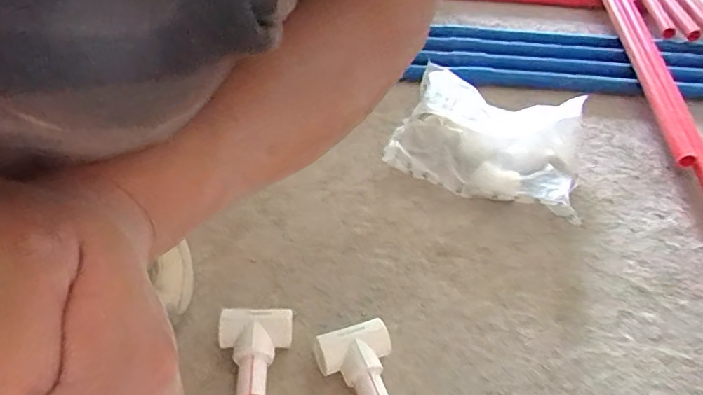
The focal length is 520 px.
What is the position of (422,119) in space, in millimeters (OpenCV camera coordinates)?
(79, -87, 579)

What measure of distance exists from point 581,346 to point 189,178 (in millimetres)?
361

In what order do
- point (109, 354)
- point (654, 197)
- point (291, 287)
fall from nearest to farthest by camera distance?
point (109, 354) < point (291, 287) < point (654, 197)

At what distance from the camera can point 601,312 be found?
1.498ft

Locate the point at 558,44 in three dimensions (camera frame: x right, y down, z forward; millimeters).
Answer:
(314, -232, 784)

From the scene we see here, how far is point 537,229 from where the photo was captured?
525 mm

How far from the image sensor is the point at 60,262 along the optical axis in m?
0.13

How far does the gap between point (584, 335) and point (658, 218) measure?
18.9cm

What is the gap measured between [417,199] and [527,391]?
212mm

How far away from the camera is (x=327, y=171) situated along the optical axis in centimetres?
55.1

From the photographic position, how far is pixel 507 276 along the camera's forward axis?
47.6 cm

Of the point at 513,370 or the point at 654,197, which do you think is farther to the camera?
the point at 654,197

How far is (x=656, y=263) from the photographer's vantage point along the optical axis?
1.632 feet

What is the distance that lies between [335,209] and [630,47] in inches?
20.86

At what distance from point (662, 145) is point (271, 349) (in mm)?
516

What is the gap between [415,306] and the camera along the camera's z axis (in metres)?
0.45

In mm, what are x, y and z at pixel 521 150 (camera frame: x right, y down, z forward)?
(185, -51, 563)

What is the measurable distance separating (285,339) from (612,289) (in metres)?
0.30

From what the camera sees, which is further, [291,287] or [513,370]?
[291,287]

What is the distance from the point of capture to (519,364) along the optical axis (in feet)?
1.36

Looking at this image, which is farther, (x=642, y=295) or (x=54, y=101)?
(x=642, y=295)

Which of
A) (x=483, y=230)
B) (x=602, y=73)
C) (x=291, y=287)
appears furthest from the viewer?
(x=602, y=73)

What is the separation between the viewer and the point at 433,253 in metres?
0.49
